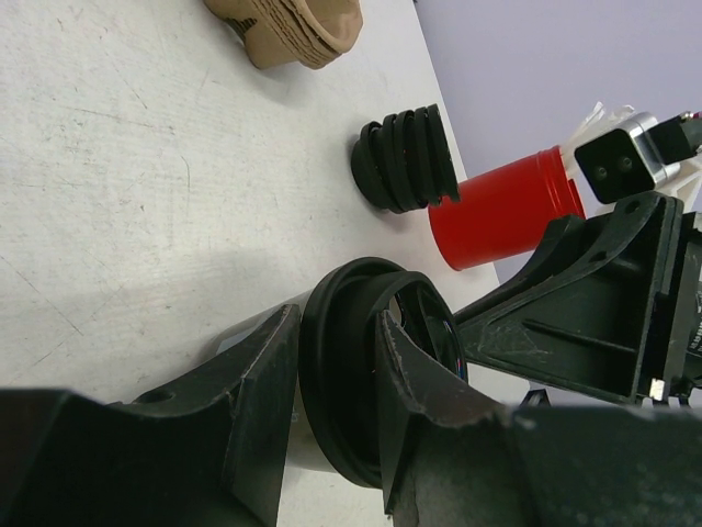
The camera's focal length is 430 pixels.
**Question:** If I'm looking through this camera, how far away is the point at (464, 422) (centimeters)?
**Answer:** 3.6

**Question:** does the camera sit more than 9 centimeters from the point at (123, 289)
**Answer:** yes

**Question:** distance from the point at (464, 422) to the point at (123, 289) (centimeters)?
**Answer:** 18.8

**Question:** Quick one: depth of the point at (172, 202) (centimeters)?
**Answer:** 22.2

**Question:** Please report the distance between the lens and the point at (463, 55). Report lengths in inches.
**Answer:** 30.3

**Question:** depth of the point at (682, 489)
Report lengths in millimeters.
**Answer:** 30

